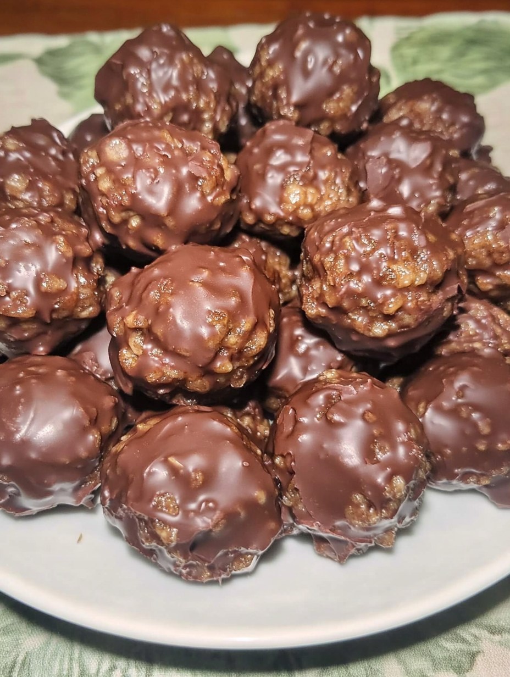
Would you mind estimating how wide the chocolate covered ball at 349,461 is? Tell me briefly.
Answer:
1.3 in, roughly.
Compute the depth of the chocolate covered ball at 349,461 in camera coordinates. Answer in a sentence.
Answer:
It's about 8.4 in away.
